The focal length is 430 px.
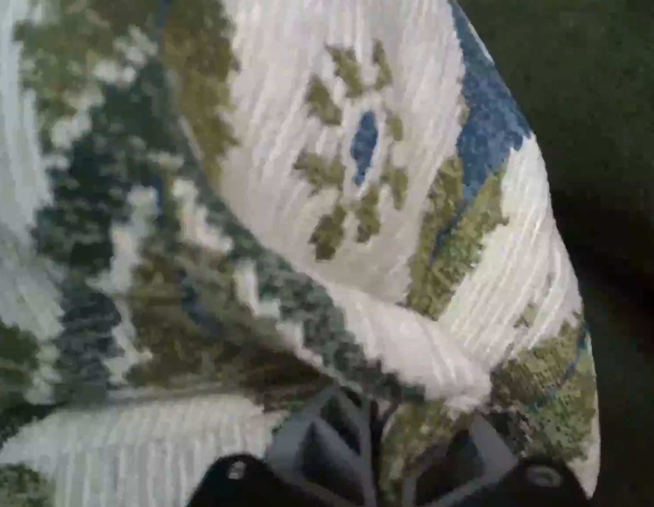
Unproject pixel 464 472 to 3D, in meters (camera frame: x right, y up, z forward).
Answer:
(0.027, -0.044, 0.080)

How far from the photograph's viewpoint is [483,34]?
24.6cm

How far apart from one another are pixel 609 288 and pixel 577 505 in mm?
143

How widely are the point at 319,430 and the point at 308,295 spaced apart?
3.3 centimetres

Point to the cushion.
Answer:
(139, 139)

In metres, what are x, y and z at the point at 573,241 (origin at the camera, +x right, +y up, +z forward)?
(0.119, 0.006, 0.192)

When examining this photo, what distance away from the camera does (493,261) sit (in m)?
0.097

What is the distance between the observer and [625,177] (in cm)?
13.6

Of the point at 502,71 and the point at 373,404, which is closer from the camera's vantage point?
the point at 373,404

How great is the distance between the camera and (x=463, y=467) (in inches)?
3.18

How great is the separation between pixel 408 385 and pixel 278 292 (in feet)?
0.102

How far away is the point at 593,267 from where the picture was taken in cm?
18.2

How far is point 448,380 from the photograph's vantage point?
8.3 centimetres

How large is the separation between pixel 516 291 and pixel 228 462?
0.073m

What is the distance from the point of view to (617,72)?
13.9 centimetres

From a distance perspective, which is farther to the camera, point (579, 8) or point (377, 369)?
point (579, 8)

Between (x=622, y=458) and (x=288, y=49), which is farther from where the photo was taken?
(x=622, y=458)

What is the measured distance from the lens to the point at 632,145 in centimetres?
13.1
